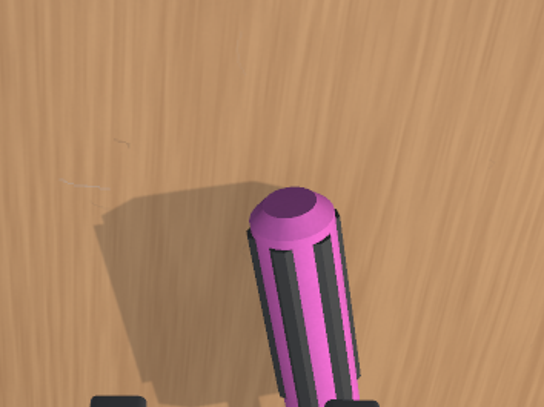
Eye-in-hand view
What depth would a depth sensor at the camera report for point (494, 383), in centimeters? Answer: 21.1 cm
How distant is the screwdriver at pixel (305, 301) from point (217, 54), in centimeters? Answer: 5.0 cm
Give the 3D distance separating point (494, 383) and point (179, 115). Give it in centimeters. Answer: 10.2 cm
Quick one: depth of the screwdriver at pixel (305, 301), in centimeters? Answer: 17.1 cm
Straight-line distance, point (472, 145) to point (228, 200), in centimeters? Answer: 4.9 cm
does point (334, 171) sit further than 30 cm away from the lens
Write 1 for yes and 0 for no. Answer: 0
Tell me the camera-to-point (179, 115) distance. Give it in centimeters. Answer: 16.6 cm
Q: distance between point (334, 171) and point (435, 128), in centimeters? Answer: 2.1 cm
